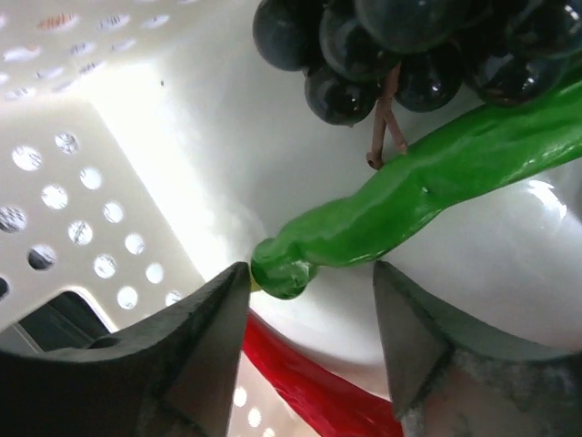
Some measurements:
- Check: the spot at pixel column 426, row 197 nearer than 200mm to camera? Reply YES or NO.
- YES
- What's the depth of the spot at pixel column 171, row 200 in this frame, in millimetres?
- 170mm
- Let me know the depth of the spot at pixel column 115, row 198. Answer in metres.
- 0.155m
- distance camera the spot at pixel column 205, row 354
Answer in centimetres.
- 9.4cm
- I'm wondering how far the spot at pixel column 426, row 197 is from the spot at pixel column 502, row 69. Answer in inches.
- 1.3in
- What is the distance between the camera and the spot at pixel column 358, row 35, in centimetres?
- 7.9cm
